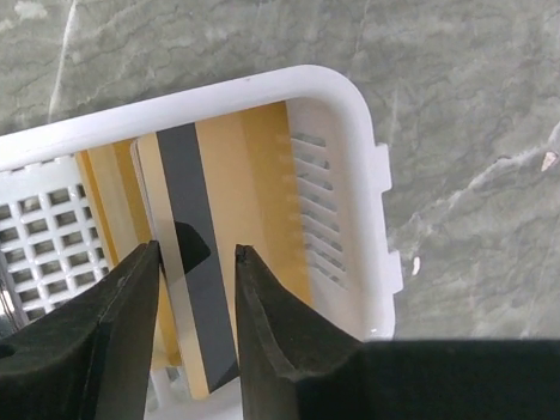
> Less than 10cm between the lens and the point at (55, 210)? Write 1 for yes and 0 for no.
0
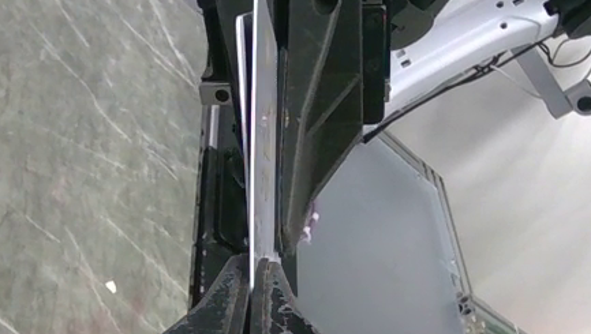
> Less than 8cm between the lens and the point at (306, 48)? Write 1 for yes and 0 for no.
0
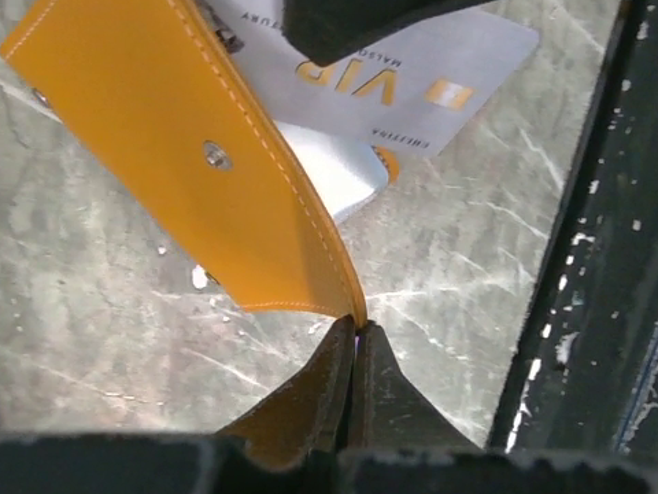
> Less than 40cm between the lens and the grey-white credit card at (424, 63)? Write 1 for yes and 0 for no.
1
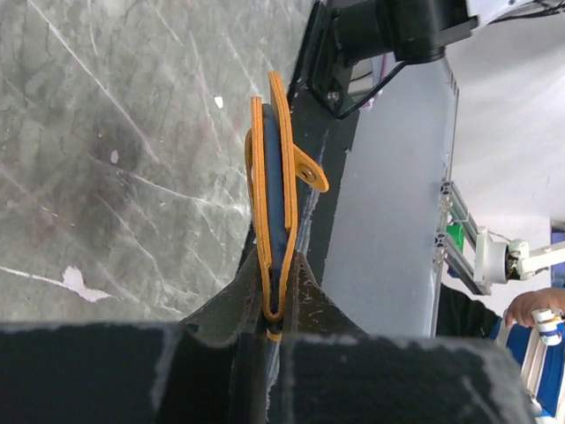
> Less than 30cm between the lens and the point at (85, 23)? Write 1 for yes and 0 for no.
1
